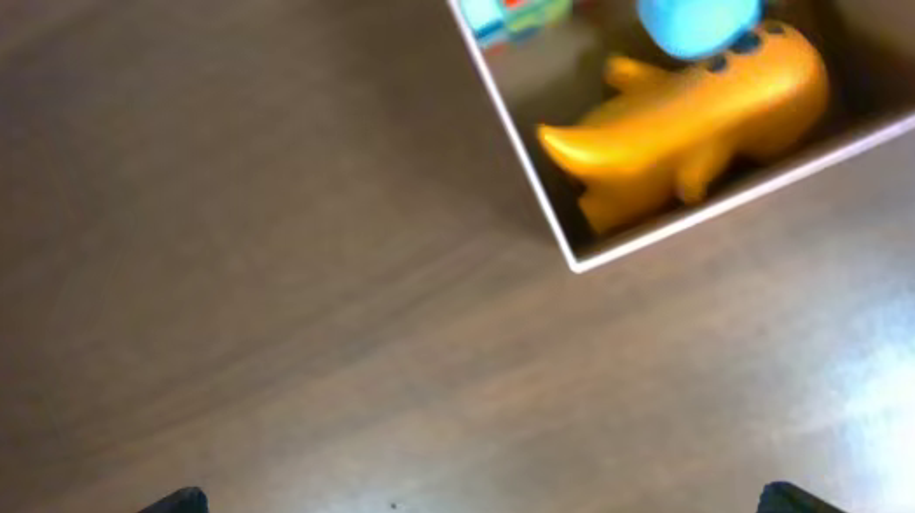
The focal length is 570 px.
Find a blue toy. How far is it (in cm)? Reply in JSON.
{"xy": [695, 27], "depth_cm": 26.6}
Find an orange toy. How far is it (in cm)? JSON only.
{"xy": [653, 145], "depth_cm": 28.1}
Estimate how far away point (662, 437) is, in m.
0.379
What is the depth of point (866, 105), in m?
0.308
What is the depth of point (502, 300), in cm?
36.8
